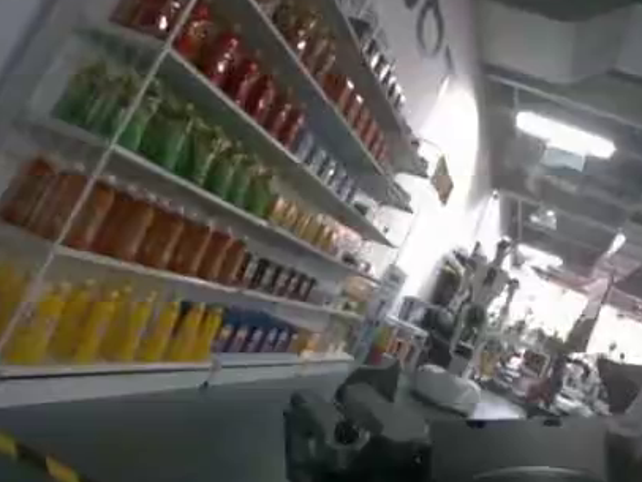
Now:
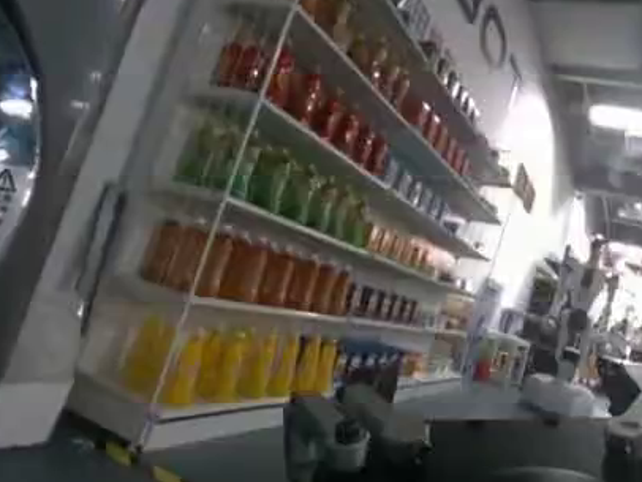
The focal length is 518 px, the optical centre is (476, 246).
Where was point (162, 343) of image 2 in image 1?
[14, 293]
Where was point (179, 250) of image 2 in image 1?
[49, 194]
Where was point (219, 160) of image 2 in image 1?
[109, 104]
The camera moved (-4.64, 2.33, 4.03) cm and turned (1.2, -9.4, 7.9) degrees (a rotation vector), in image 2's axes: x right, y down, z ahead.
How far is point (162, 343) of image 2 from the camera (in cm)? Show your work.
In image 1: (14, 293)
Lens distortion: too large to triangulate
Depth by eye ≈ 154.7 cm
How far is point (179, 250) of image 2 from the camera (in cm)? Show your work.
In image 1: (49, 194)
Lens distortion: too large to triangulate
Depth by eye ≈ 156.7 cm
